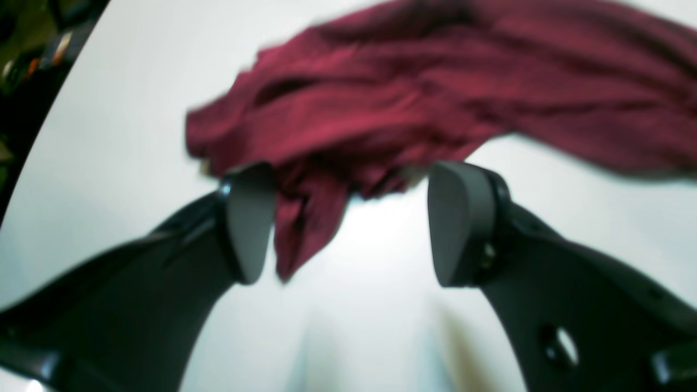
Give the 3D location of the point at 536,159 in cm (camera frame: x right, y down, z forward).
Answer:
(12.5, -2.7, 20.2)

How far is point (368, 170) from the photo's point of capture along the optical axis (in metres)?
0.192

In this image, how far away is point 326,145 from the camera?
6.72 inches

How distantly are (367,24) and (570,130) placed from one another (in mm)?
159

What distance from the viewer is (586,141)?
0.194 meters

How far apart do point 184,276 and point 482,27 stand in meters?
0.248

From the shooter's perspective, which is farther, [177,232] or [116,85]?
[116,85]

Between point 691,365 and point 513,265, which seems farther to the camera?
point 513,265

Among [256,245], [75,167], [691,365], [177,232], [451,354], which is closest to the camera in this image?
[691,365]

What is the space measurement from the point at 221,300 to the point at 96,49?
13.96 inches

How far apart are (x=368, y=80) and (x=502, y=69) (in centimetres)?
9.9

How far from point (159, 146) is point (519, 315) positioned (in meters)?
0.290

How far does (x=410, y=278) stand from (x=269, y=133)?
0.400 feet

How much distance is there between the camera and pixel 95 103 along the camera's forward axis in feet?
0.972

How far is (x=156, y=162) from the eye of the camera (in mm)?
250

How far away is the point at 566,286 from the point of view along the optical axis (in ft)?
0.196

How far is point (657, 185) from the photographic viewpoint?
182mm

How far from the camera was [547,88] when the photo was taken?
0.206 meters

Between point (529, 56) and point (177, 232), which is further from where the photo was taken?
point (529, 56)

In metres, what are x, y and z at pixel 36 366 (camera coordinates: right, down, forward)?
(-0.043, 0.023, 0.039)

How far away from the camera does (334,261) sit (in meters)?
0.193

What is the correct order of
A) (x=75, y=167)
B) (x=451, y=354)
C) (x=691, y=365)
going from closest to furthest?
(x=691, y=365) < (x=451, y=354) < (x=75, y=167)

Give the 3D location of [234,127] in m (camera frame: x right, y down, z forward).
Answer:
(-0.074, -0.044, 0.182)
